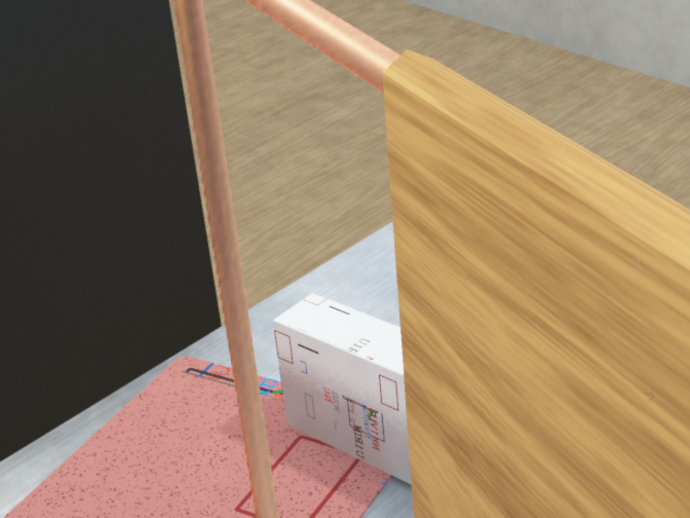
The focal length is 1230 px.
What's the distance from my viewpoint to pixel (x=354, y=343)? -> 31.6 inches
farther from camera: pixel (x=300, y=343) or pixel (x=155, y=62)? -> Pixel (x=155, y=62)
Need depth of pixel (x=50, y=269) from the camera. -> 50.6 inches
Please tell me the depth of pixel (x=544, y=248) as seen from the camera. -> 10.0 inches
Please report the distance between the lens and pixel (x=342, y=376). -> 32.0 inches
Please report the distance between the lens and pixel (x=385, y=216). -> 111.5 inches
